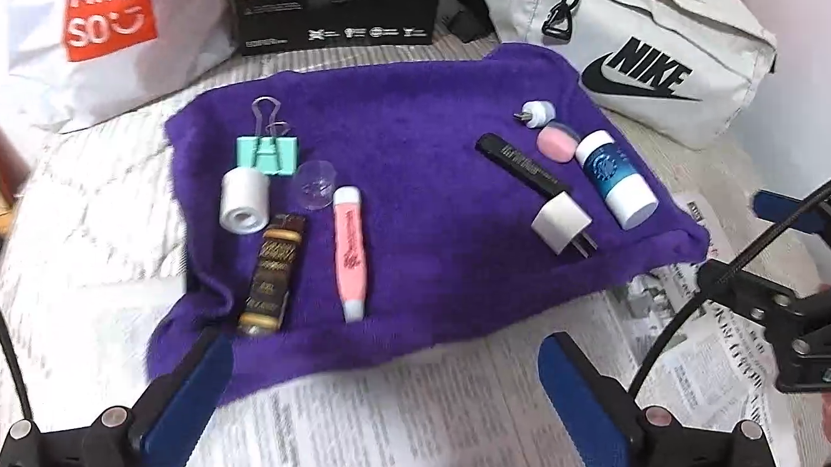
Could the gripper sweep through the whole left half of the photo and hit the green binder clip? Yes.
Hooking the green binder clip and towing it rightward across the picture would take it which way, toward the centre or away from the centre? Toward the centre.
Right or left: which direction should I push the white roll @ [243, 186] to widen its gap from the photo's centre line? Left.
